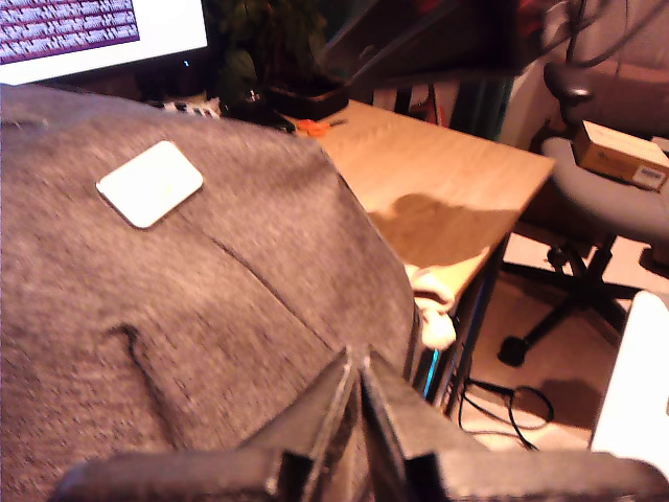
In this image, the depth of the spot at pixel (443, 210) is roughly 596 millimetres.
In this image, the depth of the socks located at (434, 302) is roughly 400 millimetres.
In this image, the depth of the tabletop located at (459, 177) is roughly 674 millimetres.
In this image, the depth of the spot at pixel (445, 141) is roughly 773 millimetres.
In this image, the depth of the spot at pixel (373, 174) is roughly 664 millimetres.
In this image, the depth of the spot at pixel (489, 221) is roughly 585 millimetres.
